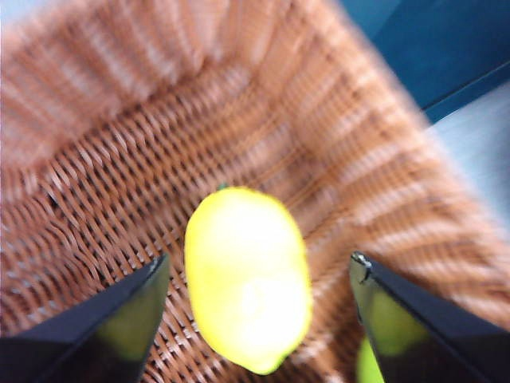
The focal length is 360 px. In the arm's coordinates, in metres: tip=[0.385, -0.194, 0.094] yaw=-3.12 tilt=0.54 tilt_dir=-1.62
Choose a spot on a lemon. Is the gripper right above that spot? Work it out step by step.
Lemon: pixel (263, 241)
Spot straight below the gripper: (256, 262)
Error right in the picture ≈ 0.002 m
Error up in the picture ≈ 0.009 m
Picture right, in the arm's axes = (cos(yaw), sin(yaw)) = (cos(-3.12), sin(-3.12)) = (-1.000, -0.022)
Picture up, in the arm's axes = (-sin(yaw), cos(yaw)) = (0.022, -1.000)
Move = error right · picture right + error up · picture up = 0.002 · (-1.000, -0.022) + 0.009 · (0.022, -1.000) = (-0.002, -0.009) m
Goal = tip + move = (0.385, -0.194) + (-0.002, -0.009) = (0.383, -0.203) m
Distance to move = √((-0.002)² + (-0.009)²) = 0.009 m
Lined up (within 0.02 m)? 0.009 < 0.02, so yes
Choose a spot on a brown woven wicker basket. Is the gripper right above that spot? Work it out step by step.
Brown woven wicker basket: pixel (140, 104)
Spot straight below the gripper: (256, 262)
Error right in the picture ≈ -0.065 m
Error up in the picture ≈ 0.089 m
Picture right, in the arm's axes = (cos(yaw), sin(yaw)) = (cos(-3.12), sin(-3.12)) = (-1.000, -0.022)
Picture up, in the arm's axes = (-sin(yaw), cos(yaw)) = (0.022, -1.000)
Move = error right · picture right + error up · picture up = -0.065 · (-1.000, -0.022) + 0.089 · (0.022, -1.000) = (0.067, -0.088) m
Goal = tip + move = (0.385, -0.194) + (0.067, -0.088) = (0.452, -0.282) m
Distance to move = √(0.067² + (-0.088)²) = 0.111 m
Lined up (within 0.02 m)? 0.111 ≥ 0.02, so no
